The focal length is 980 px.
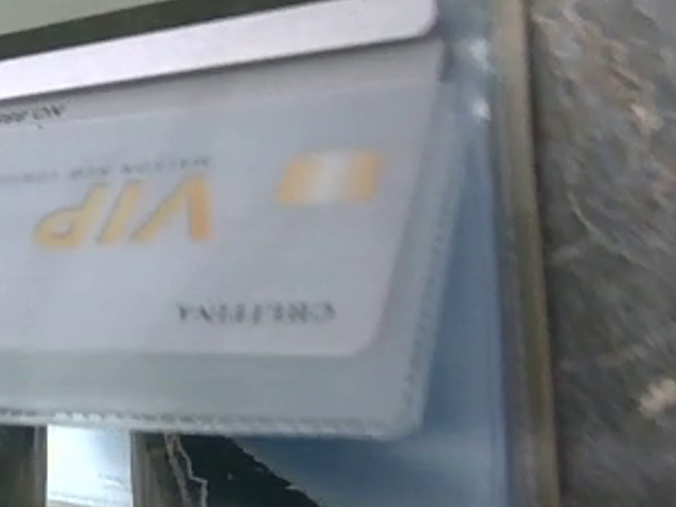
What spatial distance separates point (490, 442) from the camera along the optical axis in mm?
132

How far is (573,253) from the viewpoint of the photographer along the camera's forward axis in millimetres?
138

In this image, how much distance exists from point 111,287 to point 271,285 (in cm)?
2.0

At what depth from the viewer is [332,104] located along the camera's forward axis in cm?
12.8

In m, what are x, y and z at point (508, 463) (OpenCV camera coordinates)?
(0.021, 0.027, 0.134)

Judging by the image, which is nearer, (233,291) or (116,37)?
(233,291)

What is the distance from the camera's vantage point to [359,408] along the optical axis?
9.6cm

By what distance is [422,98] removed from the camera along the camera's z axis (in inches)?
4.92

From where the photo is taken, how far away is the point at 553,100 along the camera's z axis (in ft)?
0.45

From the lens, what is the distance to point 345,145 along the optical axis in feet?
0.40

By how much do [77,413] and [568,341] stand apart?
6.8 centimetres

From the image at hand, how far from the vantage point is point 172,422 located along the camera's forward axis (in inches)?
3.96

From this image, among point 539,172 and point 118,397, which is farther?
point 539,172

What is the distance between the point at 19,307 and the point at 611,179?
7.7cm

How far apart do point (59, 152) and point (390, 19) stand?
4.9 centimetres

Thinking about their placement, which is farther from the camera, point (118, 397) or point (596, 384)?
point (596, 384)

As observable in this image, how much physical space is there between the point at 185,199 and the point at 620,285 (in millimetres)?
57

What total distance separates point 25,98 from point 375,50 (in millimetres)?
56

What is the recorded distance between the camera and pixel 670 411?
0.14 metres

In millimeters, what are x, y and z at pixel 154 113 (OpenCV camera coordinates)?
(-26, -20, 136)

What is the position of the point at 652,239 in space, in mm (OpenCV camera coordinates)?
(38, -2, 135)
